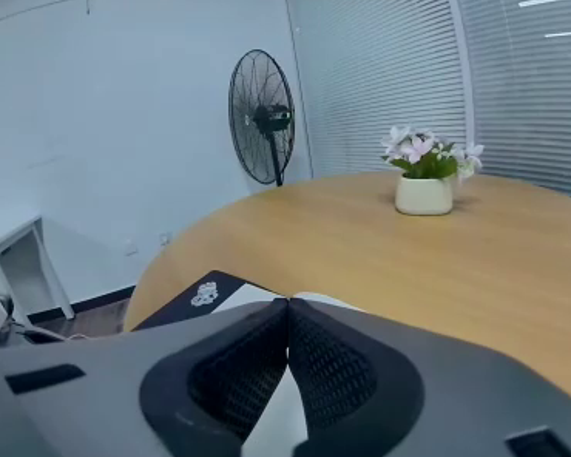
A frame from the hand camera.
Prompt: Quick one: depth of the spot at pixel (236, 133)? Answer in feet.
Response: 4

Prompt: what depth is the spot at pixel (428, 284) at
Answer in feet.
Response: 1

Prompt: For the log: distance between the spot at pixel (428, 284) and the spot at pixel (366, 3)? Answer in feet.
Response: 4

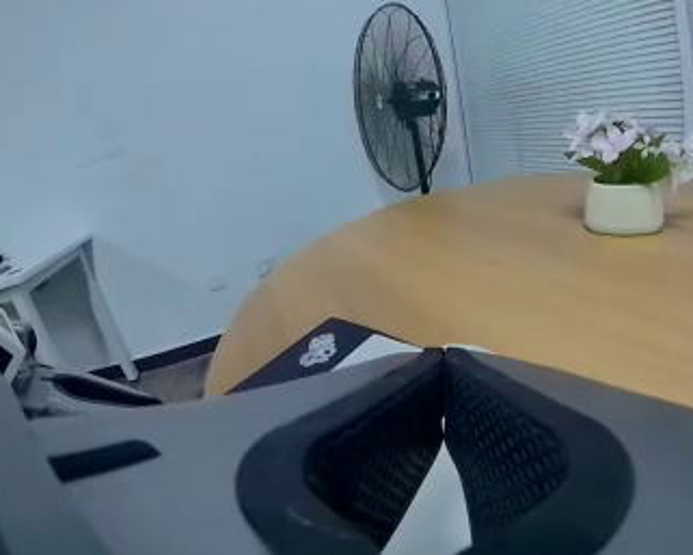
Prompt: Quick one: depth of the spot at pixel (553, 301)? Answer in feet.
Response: 1

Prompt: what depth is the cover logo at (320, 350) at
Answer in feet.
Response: 1

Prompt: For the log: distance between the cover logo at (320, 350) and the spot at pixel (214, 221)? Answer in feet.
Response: 5

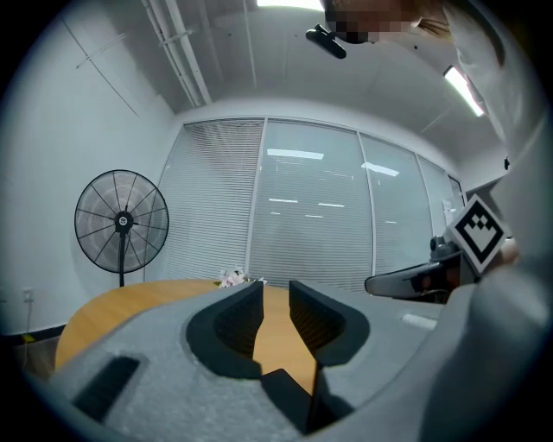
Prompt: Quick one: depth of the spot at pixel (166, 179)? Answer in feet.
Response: 4

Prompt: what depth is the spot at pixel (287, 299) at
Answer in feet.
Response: 2

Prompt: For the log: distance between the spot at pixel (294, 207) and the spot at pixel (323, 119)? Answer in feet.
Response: 4

